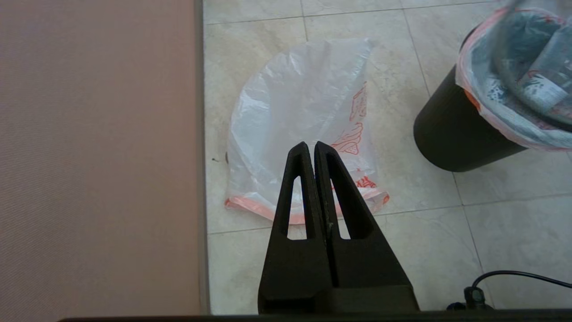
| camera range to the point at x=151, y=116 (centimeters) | 43.9 |
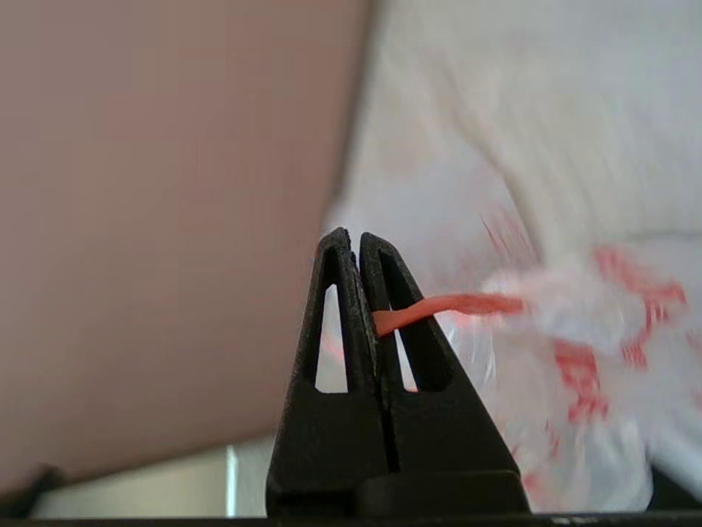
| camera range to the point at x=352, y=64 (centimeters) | 96.7 |
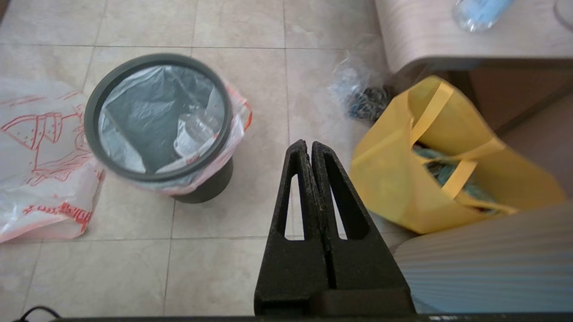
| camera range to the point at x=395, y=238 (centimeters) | 75.2 |
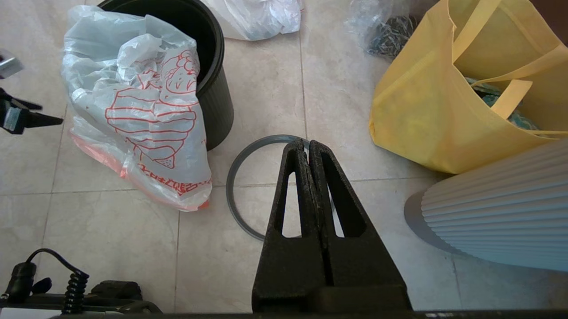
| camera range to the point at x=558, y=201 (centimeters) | 29.7 |
